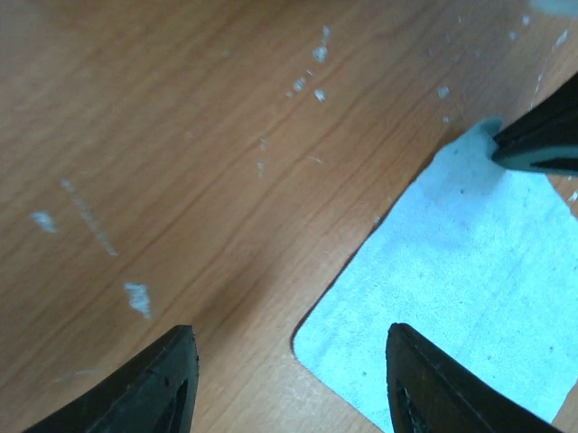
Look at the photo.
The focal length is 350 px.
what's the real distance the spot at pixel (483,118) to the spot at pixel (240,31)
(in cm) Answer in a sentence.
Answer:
The segment joining the spot at pixel (483,118) and the spot at pixel (240,31) has a length of 11.6 cm.
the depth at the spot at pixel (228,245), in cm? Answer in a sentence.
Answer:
From the viewpoint of this photo, the spot at pixel (228,245) is 12.8 cm away.
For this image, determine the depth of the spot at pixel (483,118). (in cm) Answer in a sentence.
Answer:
Along the camera's viewing axis, the spot at pixel (483,118) is 16.3 cm out.
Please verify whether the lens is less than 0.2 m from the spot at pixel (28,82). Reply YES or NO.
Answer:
YES
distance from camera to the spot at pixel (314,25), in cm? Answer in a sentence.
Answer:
The spot at pixel (314,25) has a depth from the camera of 14.0 cm.
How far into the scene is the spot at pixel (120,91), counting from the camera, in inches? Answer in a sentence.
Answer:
In camera coordinates, the spot at pixel (120,91) has a depth of 4.7 in.
